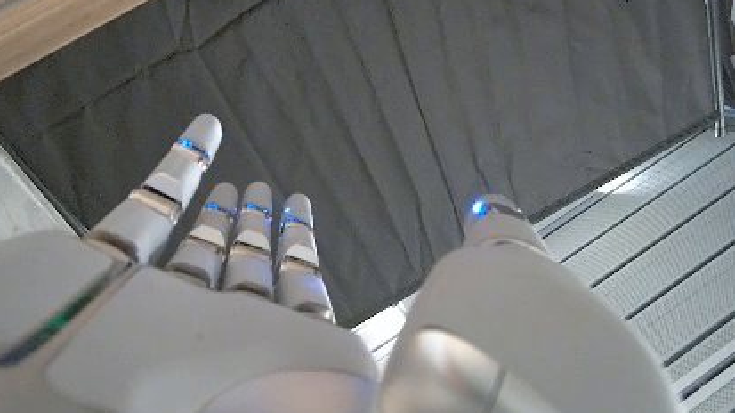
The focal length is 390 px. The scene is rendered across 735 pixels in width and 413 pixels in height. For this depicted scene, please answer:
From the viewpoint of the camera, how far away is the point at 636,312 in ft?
5.53

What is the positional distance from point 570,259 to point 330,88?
1648 millimetres

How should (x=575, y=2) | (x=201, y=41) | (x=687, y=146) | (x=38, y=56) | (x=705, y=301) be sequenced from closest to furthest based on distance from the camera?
(x=38, y=56)
(x=201, y=41)
(x=575, y=2)
(x=705, y=301)
(x=687, y=146)

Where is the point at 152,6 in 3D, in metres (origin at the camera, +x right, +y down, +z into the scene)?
(-0.386, -0.331, 0.657)

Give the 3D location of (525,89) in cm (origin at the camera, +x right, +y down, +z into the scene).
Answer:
(38.3, -26.7, 101.8)

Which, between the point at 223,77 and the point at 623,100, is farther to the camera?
the point at 623,100

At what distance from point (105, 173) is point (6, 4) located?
1.460 feet

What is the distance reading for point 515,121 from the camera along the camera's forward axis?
1037 millimetres

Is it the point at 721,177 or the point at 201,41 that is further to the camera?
the point at 721,177

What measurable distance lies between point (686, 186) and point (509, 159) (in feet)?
5.22

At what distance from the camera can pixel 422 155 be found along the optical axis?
0.98 meters

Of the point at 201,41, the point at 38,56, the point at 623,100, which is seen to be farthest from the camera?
the point at 623,100

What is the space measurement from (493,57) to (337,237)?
21.44 inches

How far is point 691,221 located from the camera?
1950 mm

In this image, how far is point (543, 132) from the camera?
1071 mm

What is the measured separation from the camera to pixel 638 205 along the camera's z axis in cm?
214.5

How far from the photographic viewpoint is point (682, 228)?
1935 mm

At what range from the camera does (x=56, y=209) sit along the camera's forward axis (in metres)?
0.72

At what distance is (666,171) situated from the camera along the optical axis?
89.47 inches

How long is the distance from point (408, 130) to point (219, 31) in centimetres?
46.2

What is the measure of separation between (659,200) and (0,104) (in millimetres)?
2553

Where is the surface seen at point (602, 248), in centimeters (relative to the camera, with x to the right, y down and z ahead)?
(109.3, 18.0, 200.8)

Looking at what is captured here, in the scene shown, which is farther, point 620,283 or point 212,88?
point 620,283
